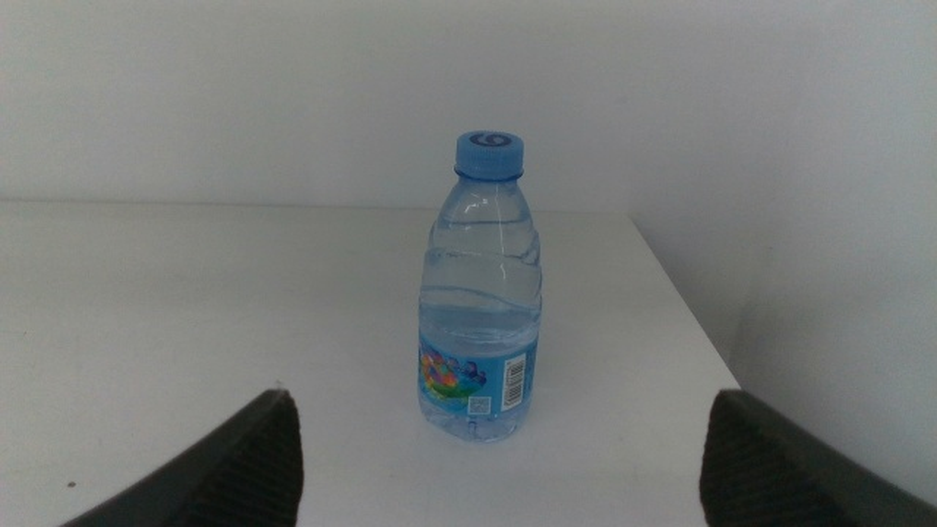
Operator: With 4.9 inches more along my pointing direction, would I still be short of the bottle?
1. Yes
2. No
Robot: 1.
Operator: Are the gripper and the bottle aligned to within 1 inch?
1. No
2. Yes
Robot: 1.
